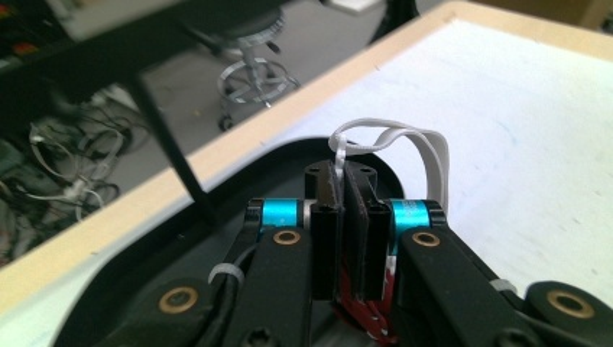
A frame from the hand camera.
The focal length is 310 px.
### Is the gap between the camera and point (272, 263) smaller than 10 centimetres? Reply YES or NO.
YES

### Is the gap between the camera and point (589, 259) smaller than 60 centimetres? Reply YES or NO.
YES

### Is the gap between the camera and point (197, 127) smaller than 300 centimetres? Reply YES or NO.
YES

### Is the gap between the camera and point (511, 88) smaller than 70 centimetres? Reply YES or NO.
YES

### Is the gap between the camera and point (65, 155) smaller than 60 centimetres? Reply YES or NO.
NO

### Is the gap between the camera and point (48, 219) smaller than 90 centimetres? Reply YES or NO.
NO

